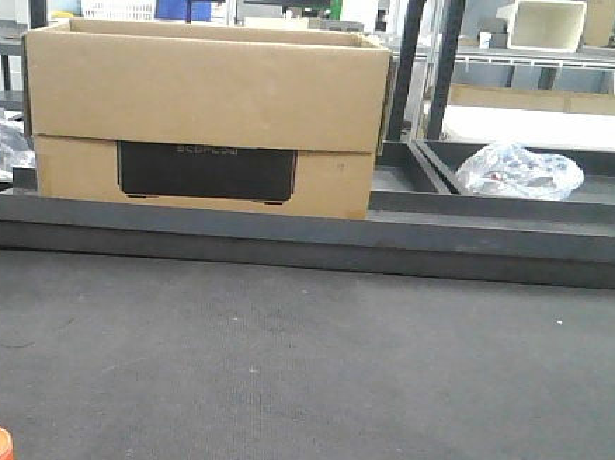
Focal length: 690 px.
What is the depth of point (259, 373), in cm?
70.0
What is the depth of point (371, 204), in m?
1.048
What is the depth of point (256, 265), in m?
0.941
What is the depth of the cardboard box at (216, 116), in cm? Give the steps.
Real span ~ 46.2 cm
Endpoints: (30, 105), (380, 127)
Span in the image = sqrt((380 - 30)**2 + (127 - 105)**2) = 351 px
Depth = focal length * real span / span in the image = 690 * 46.2 / 351 = 90.8 cm
